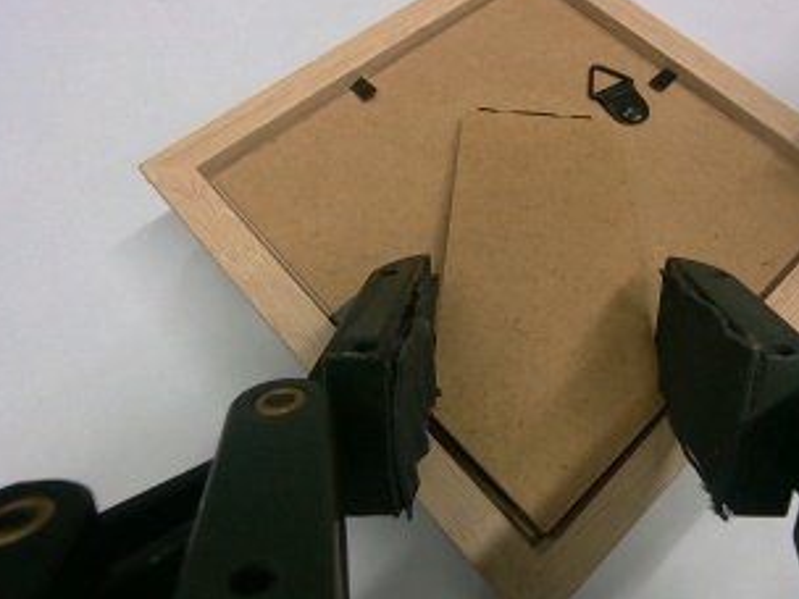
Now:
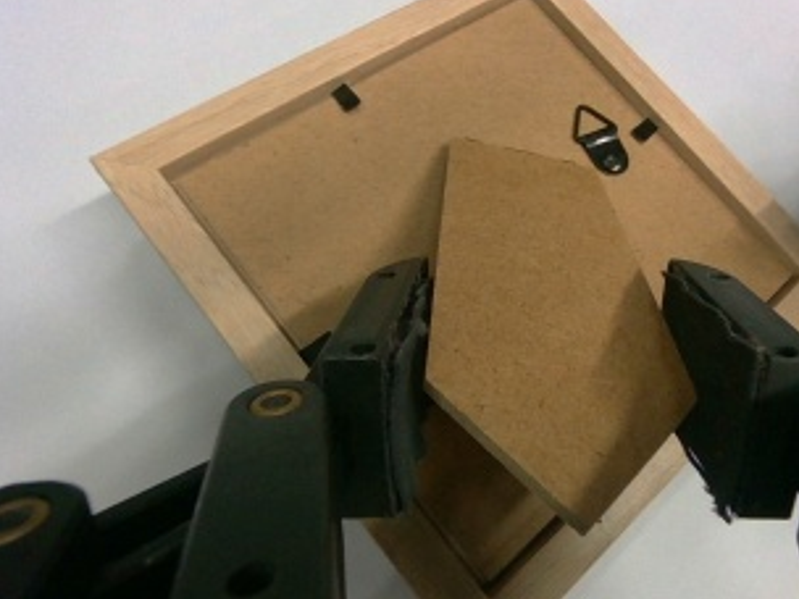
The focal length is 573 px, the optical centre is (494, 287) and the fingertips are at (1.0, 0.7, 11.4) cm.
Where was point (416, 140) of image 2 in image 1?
[432, 118]
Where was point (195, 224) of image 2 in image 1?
[230, 212]
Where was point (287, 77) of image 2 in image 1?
[307, 76]
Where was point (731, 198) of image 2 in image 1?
[764, 129]
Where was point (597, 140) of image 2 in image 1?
[614, 94]
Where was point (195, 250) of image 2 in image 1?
[229, 233]
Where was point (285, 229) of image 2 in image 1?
[311, 209]
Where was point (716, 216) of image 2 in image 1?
[750, 151]
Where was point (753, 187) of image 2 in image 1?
[786, 114]
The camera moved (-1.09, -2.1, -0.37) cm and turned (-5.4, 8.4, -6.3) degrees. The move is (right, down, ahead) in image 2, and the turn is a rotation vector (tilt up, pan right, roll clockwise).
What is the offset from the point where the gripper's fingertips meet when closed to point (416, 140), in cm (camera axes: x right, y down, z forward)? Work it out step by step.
In image 1: (432, 118)
Lens distortion: small
Corrected for the turn = (432, 118) rotated by (5.4, -8.4, 6.3) degrees = (365, 41)
Parallax in y = 41 - 140 = -99 px
Pixels from centre = 41 - 287 = -246 px
Depth = (focal length * move down - pixels from centre * move ahead) / parallax = (573 * (-2.1) - (-246) * (-0.37)) / (-99) = (-1203.3 - 91.02) / (-99) = -1294.32 / (-99) = 13.1 cm
Right of the camera = (x - centre x) * depth / focal length = (416 - 494) * 13.1 / 573 = -1.8 cm
Down from the camera = (y - centre y) * depth / focal length = (140 - 287) * 13.1 / 573 = -3.4 cm
Offset = (right, down, depth) - fingertips = (-1.8, -3.4, 13.1) - (1.0, 0.7, 11.4) = (-2.8, -4.1, 1.7) cm
If I closed now, would that point be between the fingertips? no
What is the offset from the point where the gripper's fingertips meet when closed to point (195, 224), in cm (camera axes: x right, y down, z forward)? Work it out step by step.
In image 1: (230, 212)
Lens distortion: small
Corrected for the turn = (230, 212) rotated by (5.4, -8.4, 6.3) degrees = (128, 111)
Parallax in y = 111 - 224 = -113 px
Pixels from centre = 111 - 287 = -176 px
Depth = (focal length * move down - pixels from centre * move ahead) / parallax = (573 * (-2.1) - (-176) * (-0.37)) / (-113) = (-1203.3 - 65.12) / (-113) = -1268.42 / (-113) = 11.2 cm
Right of the camera = (x - centre x) * depth / focal length = (195 - 494) * 11.2 / 573 = -5.8 cm
Down from the camera = (y - centre y) * depth / focal length = (224 - 287) * 11.2 / 573 = -1.2 cm
Offset = (right, down, depth) - fingertips = (-5.8, -1.2, 11.2) - (1.0, 0.7, 11.4) = (-6.8, -1.9, -0.2) cm
If I closed now, would that point be between the fingertips? no
